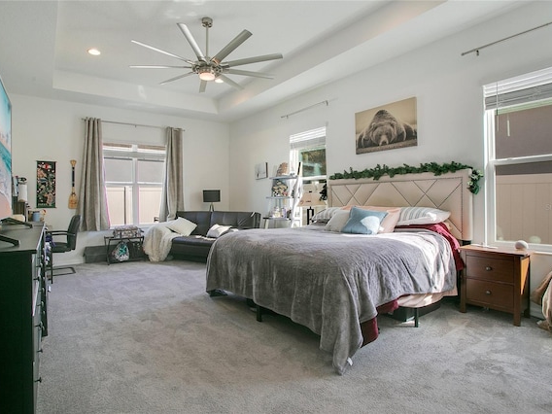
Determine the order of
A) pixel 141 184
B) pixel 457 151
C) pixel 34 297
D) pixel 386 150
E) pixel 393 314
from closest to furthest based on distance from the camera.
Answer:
pixel 34 297 < pixel 393 314 < pixel 457 151 < pixel 386 150 < pixel 141 184

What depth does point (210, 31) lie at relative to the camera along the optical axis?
12.9 feet

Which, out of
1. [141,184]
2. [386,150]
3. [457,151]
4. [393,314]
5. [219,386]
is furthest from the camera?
[141,184]

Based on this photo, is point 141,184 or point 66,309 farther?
point 141,184

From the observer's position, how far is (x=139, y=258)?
19.3ft

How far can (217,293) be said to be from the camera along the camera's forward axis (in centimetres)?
361

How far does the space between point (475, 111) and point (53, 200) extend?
645 cm

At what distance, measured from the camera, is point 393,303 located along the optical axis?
2.43 meters

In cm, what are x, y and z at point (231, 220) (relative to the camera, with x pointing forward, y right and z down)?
(624, -87, 26)

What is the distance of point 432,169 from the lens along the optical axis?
3694mm

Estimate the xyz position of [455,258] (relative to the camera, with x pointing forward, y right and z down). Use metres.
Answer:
(3.18, 1.76, 0.51)

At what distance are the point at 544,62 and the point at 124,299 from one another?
483 cm

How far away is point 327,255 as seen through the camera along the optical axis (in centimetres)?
229

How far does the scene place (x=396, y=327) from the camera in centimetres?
275

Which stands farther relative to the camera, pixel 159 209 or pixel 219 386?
pixel 159 209

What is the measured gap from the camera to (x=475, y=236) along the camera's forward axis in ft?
11.5

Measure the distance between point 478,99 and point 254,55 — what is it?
2927mm

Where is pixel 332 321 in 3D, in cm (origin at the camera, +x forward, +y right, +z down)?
(207, 37, 74)

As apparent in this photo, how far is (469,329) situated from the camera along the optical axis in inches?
107

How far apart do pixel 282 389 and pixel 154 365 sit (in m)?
0.88

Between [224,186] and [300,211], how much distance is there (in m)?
2.48

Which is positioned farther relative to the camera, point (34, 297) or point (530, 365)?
point (530, 365)

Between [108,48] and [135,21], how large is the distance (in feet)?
2.93
